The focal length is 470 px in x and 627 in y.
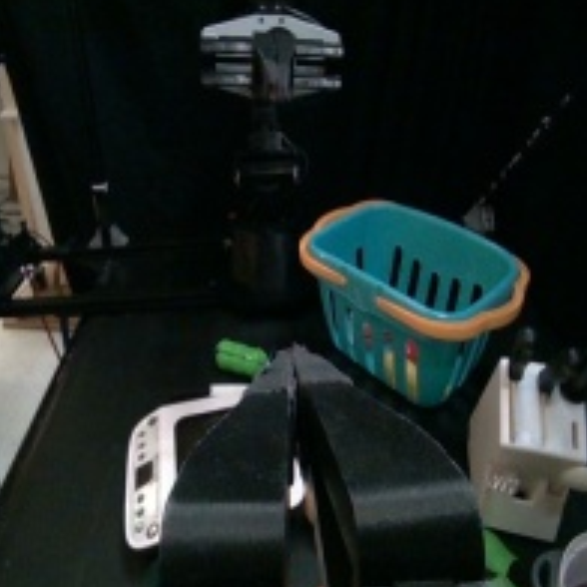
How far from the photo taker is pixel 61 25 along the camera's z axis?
696mm

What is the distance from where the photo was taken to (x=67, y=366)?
61.2 centimetres

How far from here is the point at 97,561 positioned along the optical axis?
40.4cm

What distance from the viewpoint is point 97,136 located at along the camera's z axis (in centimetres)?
74.0

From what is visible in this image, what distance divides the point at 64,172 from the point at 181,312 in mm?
279

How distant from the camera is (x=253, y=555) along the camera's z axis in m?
0.070

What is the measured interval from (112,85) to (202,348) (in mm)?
353

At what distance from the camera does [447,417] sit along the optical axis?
0.581m

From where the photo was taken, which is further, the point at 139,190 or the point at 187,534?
the point at 139,190

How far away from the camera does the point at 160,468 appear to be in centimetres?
44.7

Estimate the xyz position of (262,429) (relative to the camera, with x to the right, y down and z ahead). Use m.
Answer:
(-0.006, 0.021, 0.095)

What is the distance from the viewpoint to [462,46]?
0.770 meters

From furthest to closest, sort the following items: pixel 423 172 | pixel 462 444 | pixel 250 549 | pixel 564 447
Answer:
pixel 423 172, pixel 462 444, pixel 564 447, pixel 250 549

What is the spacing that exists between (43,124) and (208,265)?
314mm

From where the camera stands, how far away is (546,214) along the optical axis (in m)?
0.764

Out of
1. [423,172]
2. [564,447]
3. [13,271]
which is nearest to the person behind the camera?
[564,447]

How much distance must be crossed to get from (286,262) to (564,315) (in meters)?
0.437

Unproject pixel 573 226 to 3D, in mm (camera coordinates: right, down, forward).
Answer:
(411, -74, 709)

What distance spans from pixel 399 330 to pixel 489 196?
1.435 feet

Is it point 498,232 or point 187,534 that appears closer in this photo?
point 187,534

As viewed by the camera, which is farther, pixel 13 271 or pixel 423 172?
pixel 423 172

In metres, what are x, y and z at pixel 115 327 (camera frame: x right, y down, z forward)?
(-0.266, 0.039, 0.689)

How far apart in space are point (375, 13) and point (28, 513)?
2.257 feet
